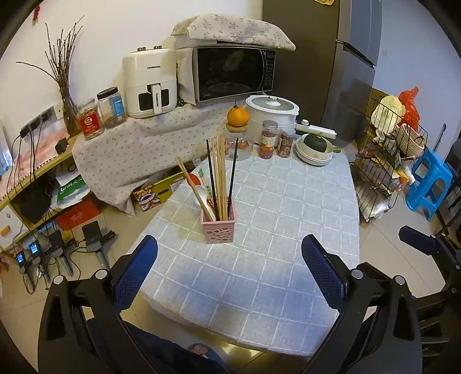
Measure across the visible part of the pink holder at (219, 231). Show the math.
Physical size ≈ 8.0 cm
Opposite edges: (202, 229), (236, 220)
Size in the image = √((236 − 202)² + (229 − 220)²) = 35 px
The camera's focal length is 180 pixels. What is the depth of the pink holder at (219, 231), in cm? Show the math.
Distance = focal length × physical size / size in the image = 180 × 8.0 / 35 = 41.1 cm
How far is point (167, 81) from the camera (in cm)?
59.9
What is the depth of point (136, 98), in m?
0.571
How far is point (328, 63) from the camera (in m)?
0.653
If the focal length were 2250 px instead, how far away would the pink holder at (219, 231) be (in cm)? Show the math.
Distance = focal length × physical size / size in the image = 2250 × 8.0 / 35 = 514.3 cm
